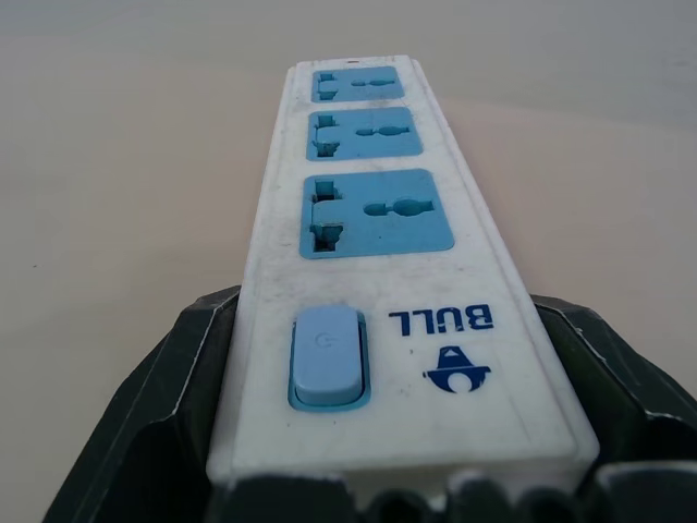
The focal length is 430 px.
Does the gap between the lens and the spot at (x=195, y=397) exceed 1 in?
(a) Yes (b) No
(a)
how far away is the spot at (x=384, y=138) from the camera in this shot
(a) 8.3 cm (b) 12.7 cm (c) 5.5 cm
(b)
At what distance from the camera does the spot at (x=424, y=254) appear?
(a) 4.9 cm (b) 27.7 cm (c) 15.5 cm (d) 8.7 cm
(d)
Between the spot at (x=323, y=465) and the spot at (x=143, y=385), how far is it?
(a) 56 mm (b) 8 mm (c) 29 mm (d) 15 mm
(c)
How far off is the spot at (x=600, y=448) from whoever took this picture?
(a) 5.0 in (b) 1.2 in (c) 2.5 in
(c)
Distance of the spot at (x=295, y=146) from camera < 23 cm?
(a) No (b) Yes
(b)
